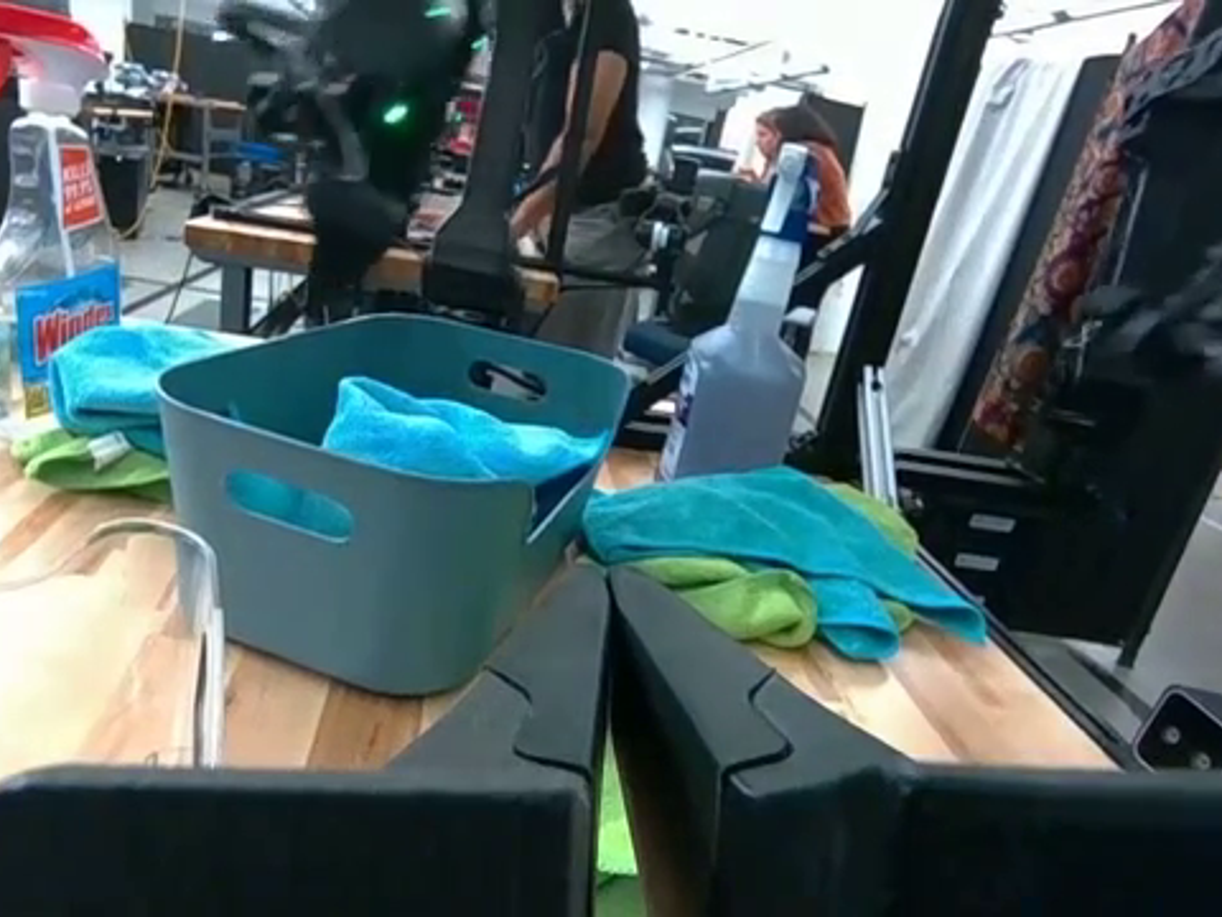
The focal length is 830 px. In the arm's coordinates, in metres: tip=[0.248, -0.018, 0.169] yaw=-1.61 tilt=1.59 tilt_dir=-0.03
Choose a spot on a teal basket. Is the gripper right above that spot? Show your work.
Teal basket: at (388, 602)
Spot straight below the gripper: below the image
Gap right in the image ≈ -0.059 m
Gap up in the image ≈ 0.236 m
Image right, in the arm's axes = (cos(yaw), sin(yaw)) = (cos(-1.61), sin(-1.61)) = (-0.039, -0.999)
Image up, in the arm's axes = (-sin(yaw), cos(yaw)) = (0.999, -0.039)
Move = gap right · image right + gap up · image up = -0.059 · (-0.039, -0.999) + 0.236 · (0.999, -0.039) = (0.238, 0.050) m
Target = tip + move = (0.248, -0.018) + (0.238, 0.050) = (0.486, 0.032) m
Distance to move = √(0.238² + 0.050²) = 0.243 m
Lined up (within 0.02 m)? 0.243 ≥ 0.02, so no
